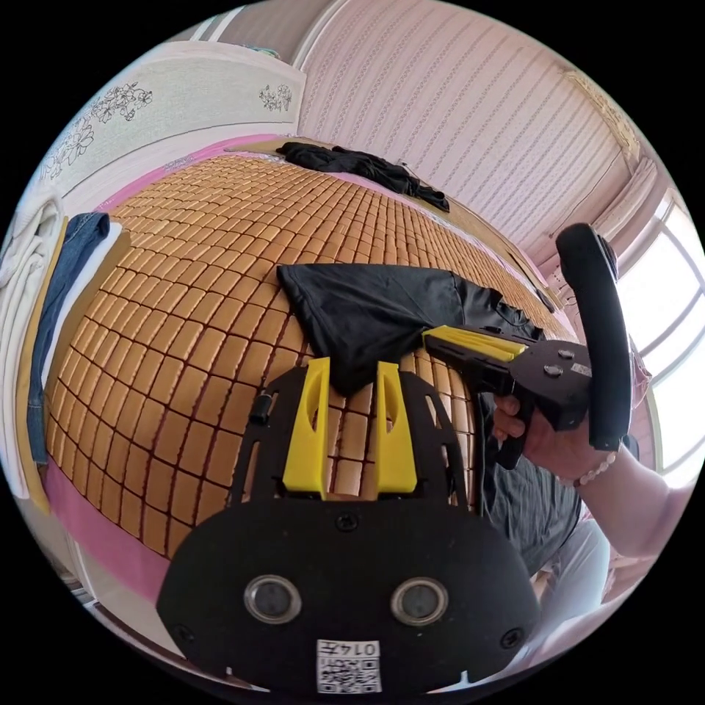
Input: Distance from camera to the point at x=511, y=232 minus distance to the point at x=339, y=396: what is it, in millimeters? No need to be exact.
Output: ~1203mm
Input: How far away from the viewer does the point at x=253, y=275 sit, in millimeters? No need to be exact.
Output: ~225mm
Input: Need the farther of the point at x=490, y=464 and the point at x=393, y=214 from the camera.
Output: the point at x=393, y=214
